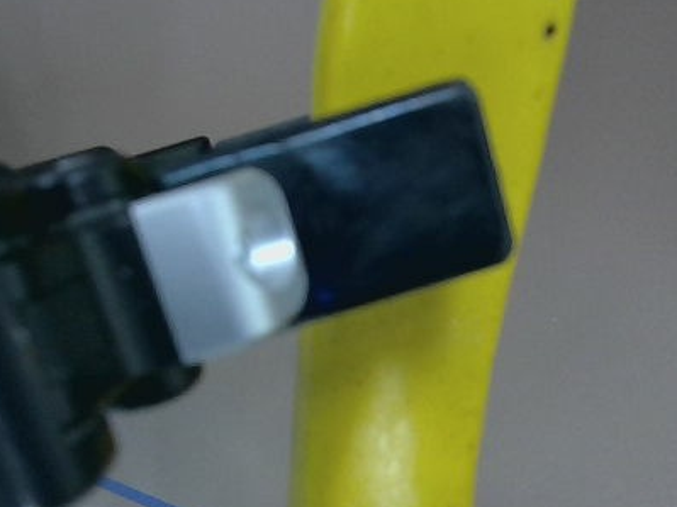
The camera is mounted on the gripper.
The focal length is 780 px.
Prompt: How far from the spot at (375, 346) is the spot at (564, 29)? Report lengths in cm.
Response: About 5.5 cm apart.

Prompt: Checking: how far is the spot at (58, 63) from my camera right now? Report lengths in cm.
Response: Roughly 43.5 cm from the viewpoint.

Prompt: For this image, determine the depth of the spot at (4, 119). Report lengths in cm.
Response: The spot at (4, 119) sits about 46.3 cm away.

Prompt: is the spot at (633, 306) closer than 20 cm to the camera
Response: no

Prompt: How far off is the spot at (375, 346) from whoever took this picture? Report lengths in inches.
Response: It's about 4.8 in away.

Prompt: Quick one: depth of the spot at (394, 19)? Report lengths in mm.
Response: Estimated at 113 mm.

